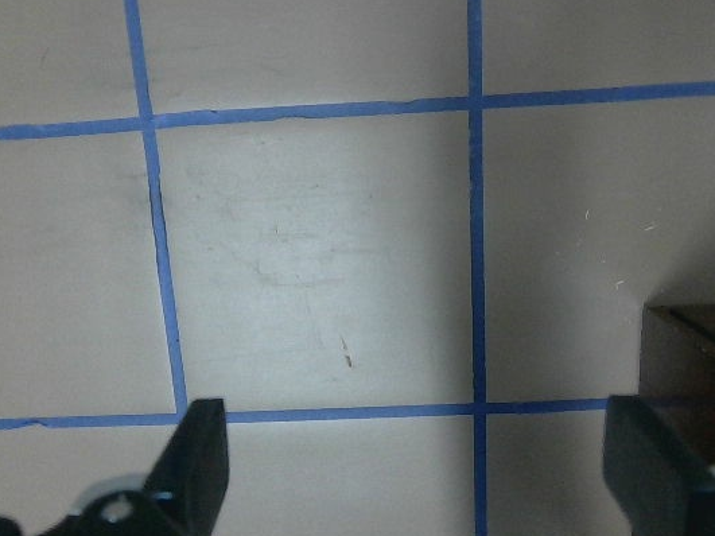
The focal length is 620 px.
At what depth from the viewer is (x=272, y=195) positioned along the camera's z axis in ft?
1.445

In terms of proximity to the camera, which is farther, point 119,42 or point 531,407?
point 531,407

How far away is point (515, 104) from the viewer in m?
0.420

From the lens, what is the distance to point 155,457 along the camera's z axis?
1.611 ft

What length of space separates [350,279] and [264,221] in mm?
75

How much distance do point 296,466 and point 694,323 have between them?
0.305 metres

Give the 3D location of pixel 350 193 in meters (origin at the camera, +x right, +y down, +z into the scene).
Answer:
(-0.005, -0.053, 0.439)

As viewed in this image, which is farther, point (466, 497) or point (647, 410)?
point (466, 497)

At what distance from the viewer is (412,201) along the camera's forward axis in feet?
1.439

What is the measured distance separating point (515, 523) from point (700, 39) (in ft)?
1.238

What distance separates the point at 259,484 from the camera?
49.2cm

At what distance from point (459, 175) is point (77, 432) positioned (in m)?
0.350

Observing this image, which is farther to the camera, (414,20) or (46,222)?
(46,222)

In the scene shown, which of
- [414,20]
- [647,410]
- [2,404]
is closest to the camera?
[647,410]

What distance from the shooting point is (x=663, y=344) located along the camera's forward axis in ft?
1.398

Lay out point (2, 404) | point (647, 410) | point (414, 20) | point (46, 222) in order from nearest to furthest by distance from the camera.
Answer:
point (647, 410) < point (414, 20) < point (46, 222) < point (2, 404)

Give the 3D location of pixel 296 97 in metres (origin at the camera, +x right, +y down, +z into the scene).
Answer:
(-0.041, -0.117, 0.423)

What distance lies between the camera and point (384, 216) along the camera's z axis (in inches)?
17.39

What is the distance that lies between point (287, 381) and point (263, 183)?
15.0cm

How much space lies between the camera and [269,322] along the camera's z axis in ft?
1.518

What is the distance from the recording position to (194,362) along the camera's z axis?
0.471m

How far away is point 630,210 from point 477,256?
0.368 ft

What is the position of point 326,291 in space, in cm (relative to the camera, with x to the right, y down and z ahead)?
(-2.3, 1.7, 45.6)
